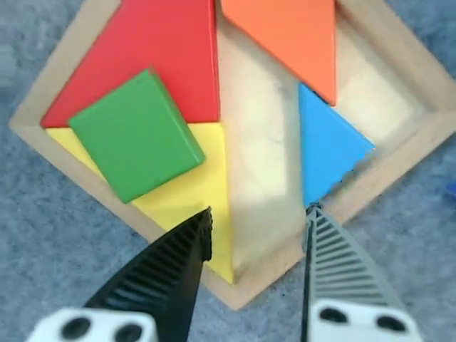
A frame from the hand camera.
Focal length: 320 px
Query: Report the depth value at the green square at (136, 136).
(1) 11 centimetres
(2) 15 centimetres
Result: (1) 11 centimetres
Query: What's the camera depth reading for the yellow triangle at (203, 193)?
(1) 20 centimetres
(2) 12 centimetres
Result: (2) 12 centimetres
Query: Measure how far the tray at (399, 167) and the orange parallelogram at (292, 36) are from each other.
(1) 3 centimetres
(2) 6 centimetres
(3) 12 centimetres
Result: (2) 6 centimetres
